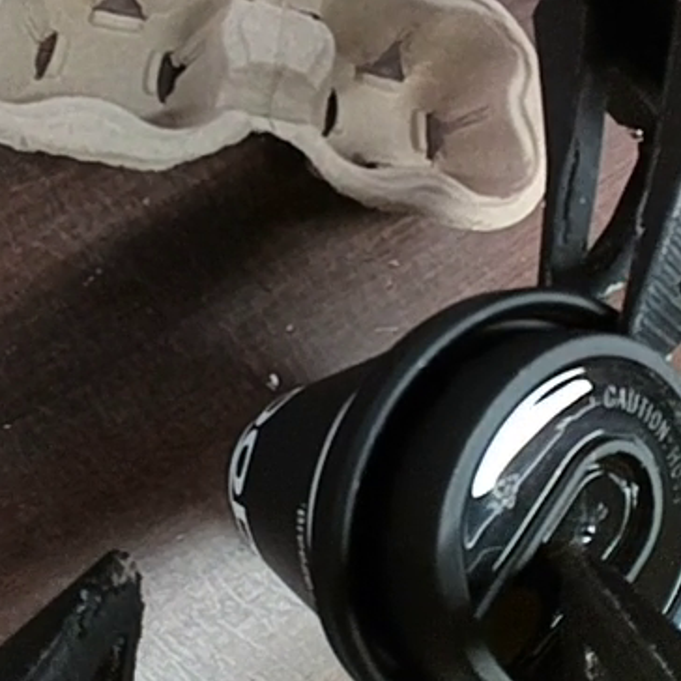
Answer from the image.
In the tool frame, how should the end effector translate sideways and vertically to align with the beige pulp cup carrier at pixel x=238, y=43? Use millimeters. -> To line the gripper up with the beige pulp cup carrier at pixel x=238, y=43 in its own frame, it should move 36mm to the left and 73mm up.
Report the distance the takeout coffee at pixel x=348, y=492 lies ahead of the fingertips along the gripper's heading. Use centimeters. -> About 0.6cm along the axis.
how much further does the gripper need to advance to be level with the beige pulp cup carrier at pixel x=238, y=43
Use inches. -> The beige pulp cup carrier at pixel x=238, y=43 is 5.3in ahead.
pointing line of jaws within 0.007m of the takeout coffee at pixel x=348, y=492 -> no
